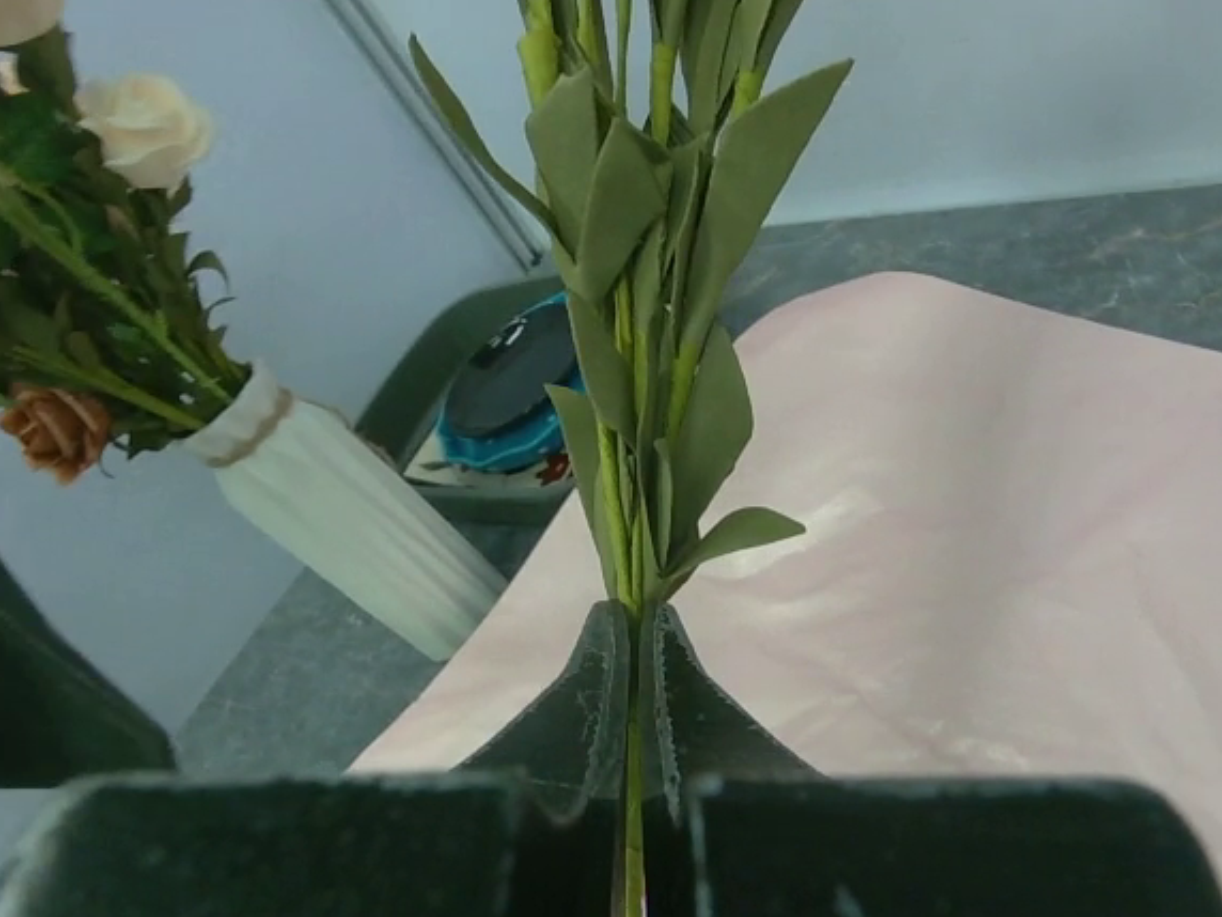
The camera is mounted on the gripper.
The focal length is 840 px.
Operator: Swinging the camera to the right, is the vase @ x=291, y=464 lost from view later or earlier than the middle of the current shot?
Robot: Earlier
Operator: Is it false that the vase sits right of the photo's centre?
Robot: Yes
